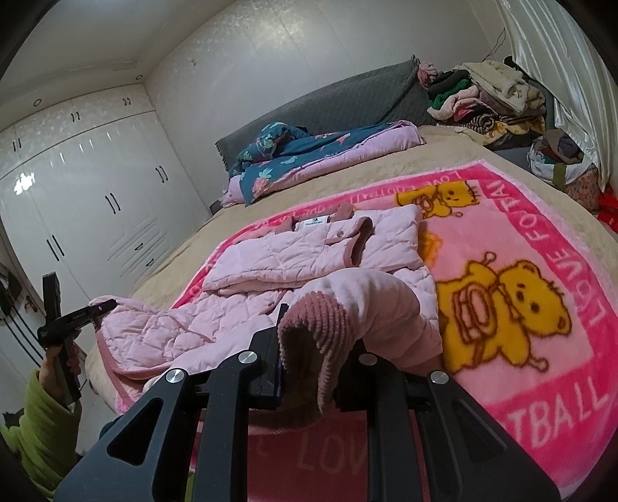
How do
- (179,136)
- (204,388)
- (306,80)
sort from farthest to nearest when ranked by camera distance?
1. (179,136)
2. (306,80)
3. (204,388)

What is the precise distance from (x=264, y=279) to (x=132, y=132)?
2.98 m

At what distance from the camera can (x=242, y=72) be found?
75.84 inches

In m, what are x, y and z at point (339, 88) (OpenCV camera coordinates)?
(0.286, -1.491, 1.758)

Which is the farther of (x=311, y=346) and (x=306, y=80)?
(x=306, y=80)

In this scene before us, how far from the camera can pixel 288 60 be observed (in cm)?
178.2

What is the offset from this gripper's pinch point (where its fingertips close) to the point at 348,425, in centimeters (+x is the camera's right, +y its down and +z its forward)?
(4.5, 15.6, 8.3)

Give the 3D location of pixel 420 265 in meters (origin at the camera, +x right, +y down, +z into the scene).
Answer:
(0.182, 0.020, 0.355)

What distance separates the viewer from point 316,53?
1.68m

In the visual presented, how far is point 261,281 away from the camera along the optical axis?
1.563 ft

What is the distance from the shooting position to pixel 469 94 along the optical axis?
1037mm

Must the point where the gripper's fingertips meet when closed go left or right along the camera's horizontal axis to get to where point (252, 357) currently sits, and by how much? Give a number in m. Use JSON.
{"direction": "left", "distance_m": 0.021}

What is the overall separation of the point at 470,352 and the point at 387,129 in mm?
1350

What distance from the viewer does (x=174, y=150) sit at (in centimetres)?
262.6

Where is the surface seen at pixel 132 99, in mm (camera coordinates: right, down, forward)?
(-2293, -2019, 1955)

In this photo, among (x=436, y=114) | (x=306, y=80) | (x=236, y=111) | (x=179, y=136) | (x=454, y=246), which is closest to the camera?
(x=454, y=246)

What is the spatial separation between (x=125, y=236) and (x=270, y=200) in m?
1.72

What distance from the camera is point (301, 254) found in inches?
17.98

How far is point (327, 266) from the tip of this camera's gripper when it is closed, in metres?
0.26

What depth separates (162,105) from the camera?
7.476 feet

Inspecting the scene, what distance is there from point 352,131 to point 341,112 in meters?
0.64

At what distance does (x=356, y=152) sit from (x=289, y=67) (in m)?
1.46

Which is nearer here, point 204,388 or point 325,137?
point 204,388

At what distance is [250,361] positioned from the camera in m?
0.07

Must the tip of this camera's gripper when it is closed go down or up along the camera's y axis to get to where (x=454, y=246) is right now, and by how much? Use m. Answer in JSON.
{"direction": "up", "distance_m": 0.049}

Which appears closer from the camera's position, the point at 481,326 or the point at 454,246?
the point at 481,326

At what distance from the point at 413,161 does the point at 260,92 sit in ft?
6.35
